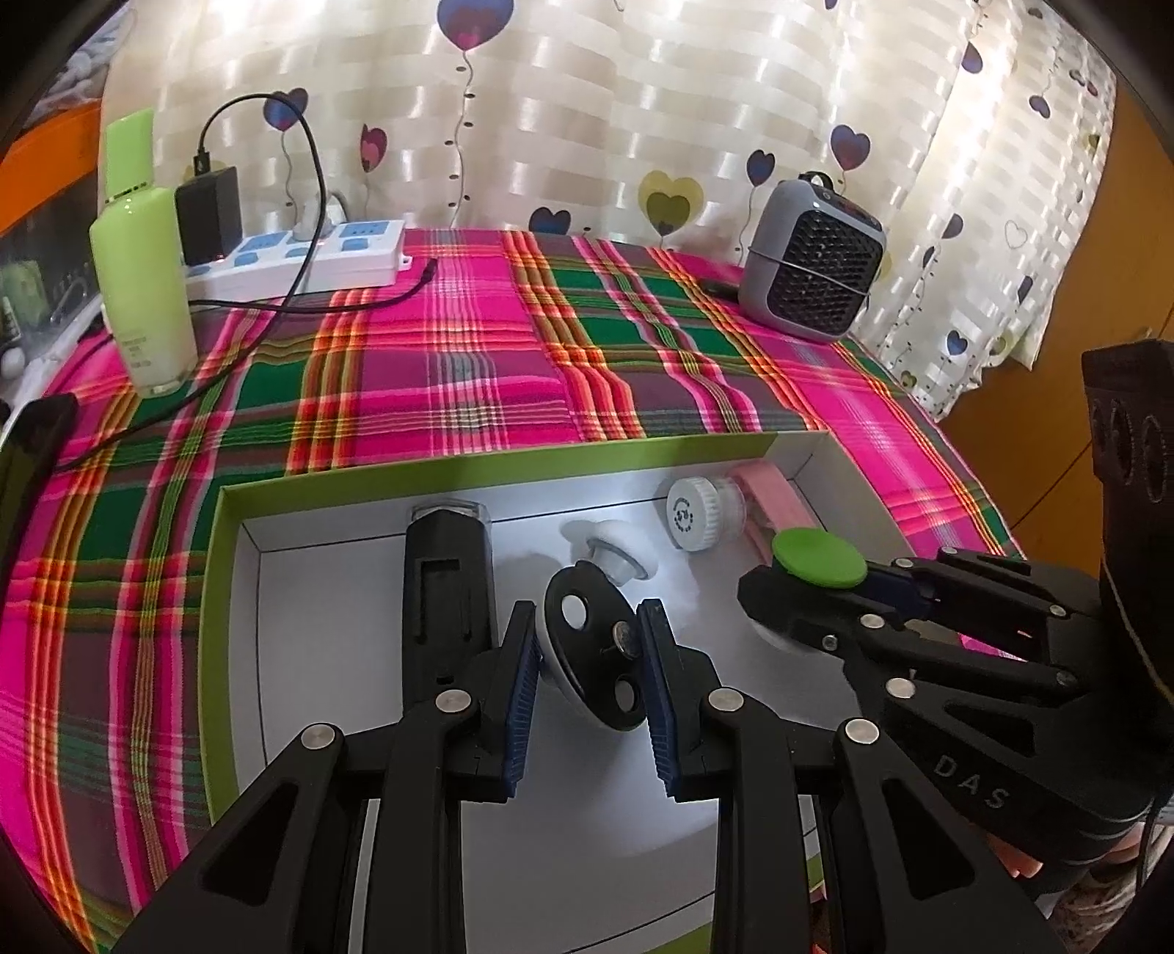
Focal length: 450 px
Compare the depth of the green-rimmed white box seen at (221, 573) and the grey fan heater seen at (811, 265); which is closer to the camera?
The green-rimmed white box is nearer the lens.
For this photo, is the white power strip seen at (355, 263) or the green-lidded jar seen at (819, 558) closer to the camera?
The green-lidded jar is the nearer one.
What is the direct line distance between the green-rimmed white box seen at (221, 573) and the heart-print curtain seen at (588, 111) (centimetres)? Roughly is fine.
Around 44 centimeters, point to point.
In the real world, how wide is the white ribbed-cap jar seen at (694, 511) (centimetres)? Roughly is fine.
I'd put it at 3 centimeters.
